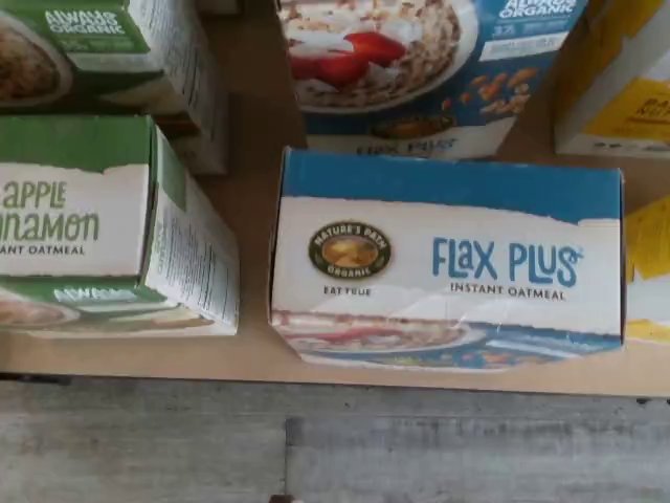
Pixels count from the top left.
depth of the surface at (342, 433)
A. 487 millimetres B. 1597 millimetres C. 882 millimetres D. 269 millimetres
A.
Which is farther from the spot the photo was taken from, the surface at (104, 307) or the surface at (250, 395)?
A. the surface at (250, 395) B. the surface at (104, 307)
A.
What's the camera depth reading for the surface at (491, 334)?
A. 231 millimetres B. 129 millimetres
A.
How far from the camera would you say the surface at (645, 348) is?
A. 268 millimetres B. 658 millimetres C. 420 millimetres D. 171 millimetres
C.
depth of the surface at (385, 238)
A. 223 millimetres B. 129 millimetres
A.
